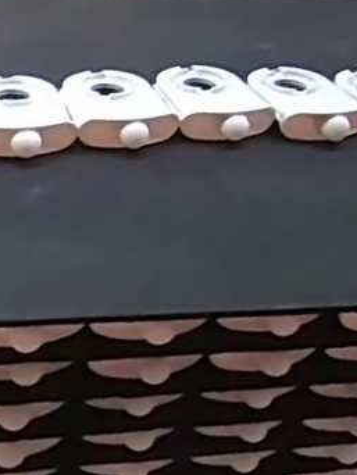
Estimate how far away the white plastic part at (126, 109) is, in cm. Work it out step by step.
Endpoints: (67, 110), (172, 110)
Actual size ≈ 6.2 cm
Apparent size = 172 − 67 = 105 px
Focal length ≈ 840 px
Distance from the camera = focal length × actual size ÷ apparent size = 840 × 6.2 ÷ 105 = 49.6 cm
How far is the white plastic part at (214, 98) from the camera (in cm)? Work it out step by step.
Endpoints: (156, 77), (273, 122)
Actual size ≈ 7.6 cm
Apparent size = √((273 − 156)² + (122 − 77)²) = 125 px
Distance from the camera = focal length × actual size ÷ apparent size = 840 × 7.6 ÷ 125 = 51.1 cm
